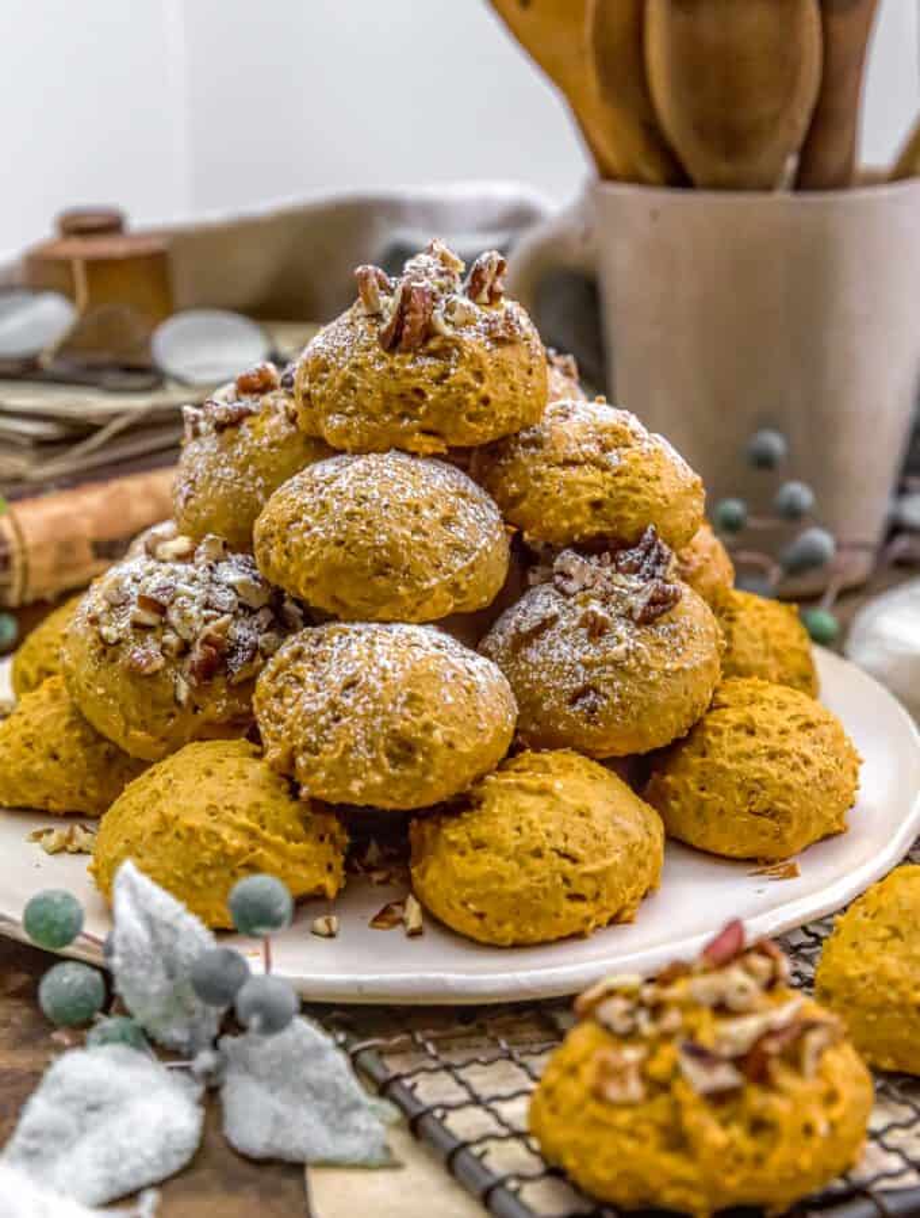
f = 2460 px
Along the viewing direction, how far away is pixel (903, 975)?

Its depth is about 51.6 centimetres.

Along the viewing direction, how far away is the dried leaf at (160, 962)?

Its depth is about 51.2 centimetres.

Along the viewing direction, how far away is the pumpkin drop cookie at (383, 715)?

Its depth is about 53.9 centimetres.

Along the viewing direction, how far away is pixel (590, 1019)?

Its depth is about 48.0 centimetres.

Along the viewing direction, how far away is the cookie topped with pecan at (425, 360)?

Its depth is about 56.9 centimetres.

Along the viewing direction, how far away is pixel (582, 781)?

Its depth is about 55.4 centimetres.

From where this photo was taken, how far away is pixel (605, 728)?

57.1 centimetres.

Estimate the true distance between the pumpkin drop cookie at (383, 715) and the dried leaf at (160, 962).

Estimated: 7.3 centimetres.

